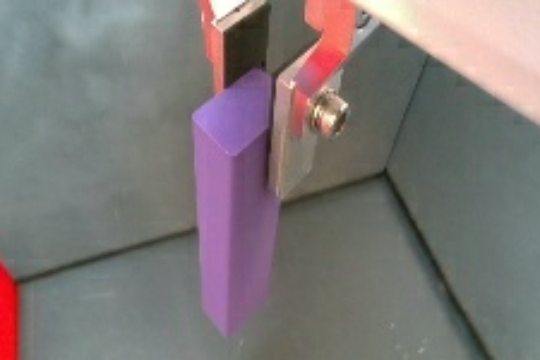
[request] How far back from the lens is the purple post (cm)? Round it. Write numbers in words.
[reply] Fifteen centimetres
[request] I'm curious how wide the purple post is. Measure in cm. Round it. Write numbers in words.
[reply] Four centimetres
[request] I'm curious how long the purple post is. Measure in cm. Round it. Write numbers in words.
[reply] Eleven centimetres
